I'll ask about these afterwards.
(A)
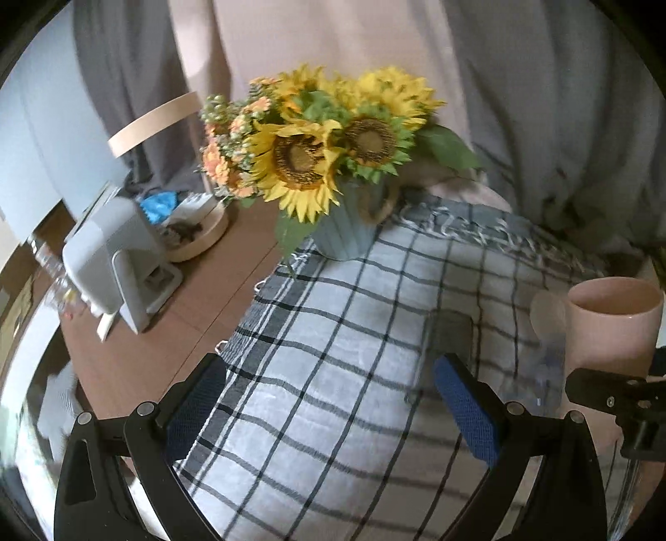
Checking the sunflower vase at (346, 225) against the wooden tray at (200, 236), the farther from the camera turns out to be the wooden tray.
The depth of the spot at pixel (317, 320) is 32.9 cm.
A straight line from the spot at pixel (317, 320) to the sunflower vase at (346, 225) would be 12.7 cm long.
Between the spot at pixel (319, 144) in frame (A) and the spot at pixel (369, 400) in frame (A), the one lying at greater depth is the spot at pixel (369, 400) in frame (A).
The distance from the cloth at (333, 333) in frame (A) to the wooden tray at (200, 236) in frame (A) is 31.8 cm.
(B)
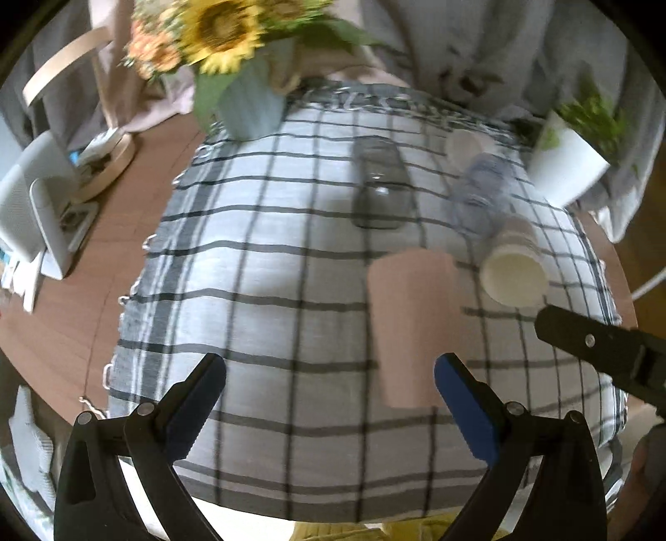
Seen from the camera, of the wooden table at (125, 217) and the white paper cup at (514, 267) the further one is the wooden table.
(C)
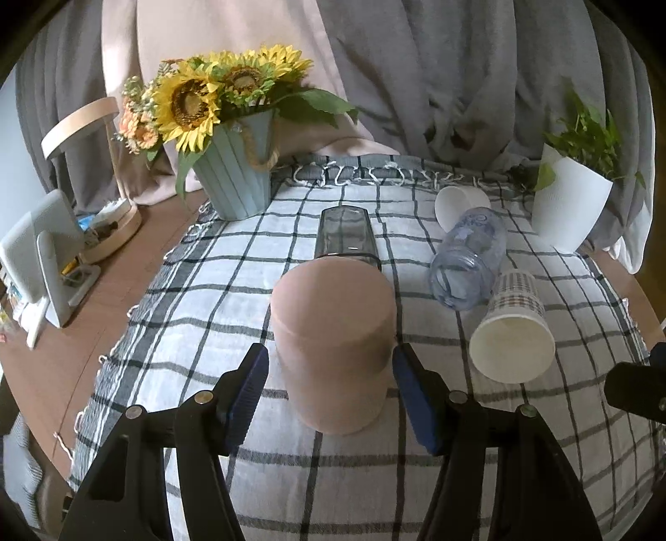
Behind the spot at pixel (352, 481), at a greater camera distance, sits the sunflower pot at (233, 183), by 19.6 cm.
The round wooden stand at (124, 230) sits 37.3 cm from the camera.
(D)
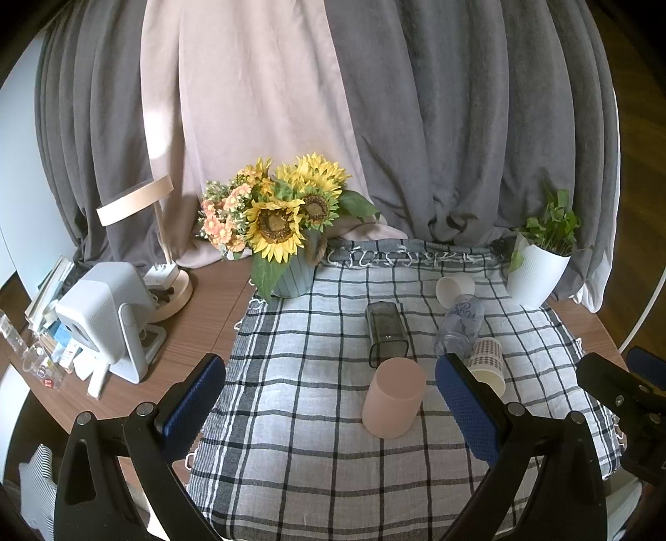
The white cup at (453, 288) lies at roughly 44.9 cm from the camera.
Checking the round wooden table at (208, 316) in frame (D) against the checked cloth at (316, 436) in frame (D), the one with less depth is the checked cloth.
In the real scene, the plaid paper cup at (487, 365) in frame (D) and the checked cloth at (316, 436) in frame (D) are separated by 25.1 cm, point to point.
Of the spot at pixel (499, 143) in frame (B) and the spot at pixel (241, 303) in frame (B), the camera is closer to the spot at pixel (241, 303) in frame (B).
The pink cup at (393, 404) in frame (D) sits 24.1 cm from the camera.
